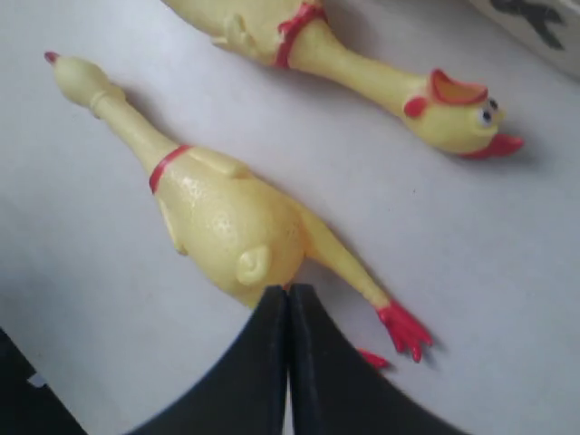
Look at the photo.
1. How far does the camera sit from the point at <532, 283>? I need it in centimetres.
29.3 cm.
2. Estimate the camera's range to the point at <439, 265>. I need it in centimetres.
I'd say 31.1 cm.
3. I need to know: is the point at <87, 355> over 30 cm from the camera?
Yep.
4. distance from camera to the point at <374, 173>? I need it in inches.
12.9 in.
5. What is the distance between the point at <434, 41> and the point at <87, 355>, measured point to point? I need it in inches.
Straight line: 15.2 in.
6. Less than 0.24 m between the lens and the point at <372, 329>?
Nope.
